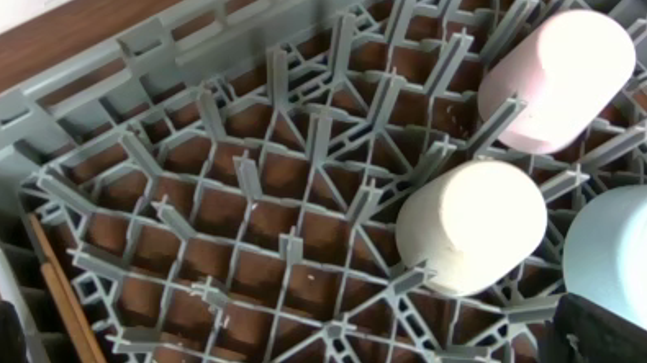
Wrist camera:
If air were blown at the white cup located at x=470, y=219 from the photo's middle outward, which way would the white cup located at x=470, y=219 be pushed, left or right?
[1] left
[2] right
[2] right
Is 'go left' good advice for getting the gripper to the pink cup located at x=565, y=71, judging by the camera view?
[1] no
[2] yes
[1] no
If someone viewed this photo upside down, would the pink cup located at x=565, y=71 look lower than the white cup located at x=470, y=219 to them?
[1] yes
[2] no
[1] yes
